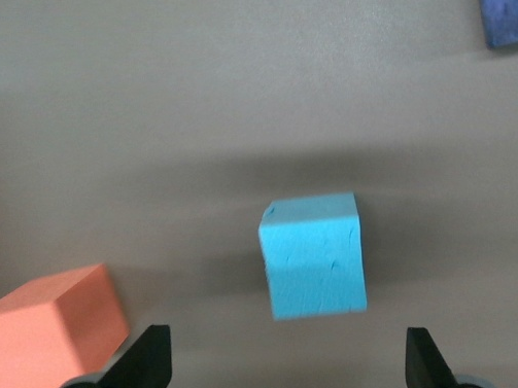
| tool-frame up/down offset to the blue block at pixel (310, 233) | up by 1.2 inches |
| the blue block at pixel (310, 233) L-R distance from jaws | right by 0.3 inches |
| forward reach from the jaw tips to the blue block at pixel (310, 233) | 2.7 inches |
